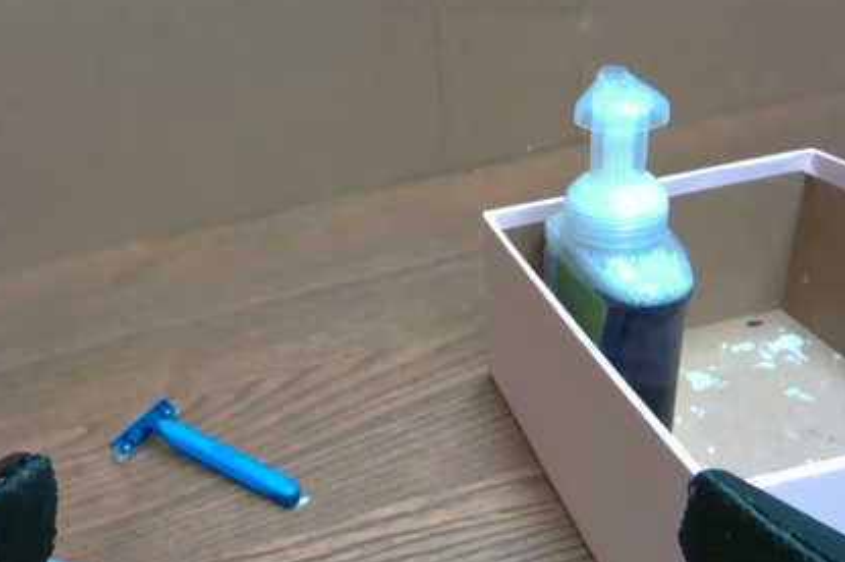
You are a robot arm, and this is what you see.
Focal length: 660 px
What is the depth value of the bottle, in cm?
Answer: 27.1 cm
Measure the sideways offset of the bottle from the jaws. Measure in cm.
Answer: Right 10.4 cm
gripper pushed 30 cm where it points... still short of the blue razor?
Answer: No
